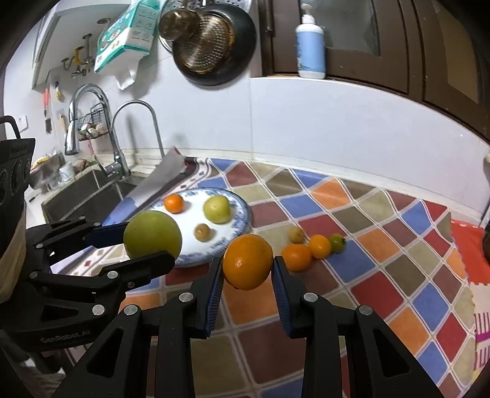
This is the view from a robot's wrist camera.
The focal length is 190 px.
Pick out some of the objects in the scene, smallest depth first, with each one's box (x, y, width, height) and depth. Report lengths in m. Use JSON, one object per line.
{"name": "blue and white plate", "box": [147, 188, 104, 80], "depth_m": 0.271}
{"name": "small brown fruit", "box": [288, 226, 17, 18], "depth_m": 0.276}
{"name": "small brown fruit", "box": [194, 223, 17, 19], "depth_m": 0.287}

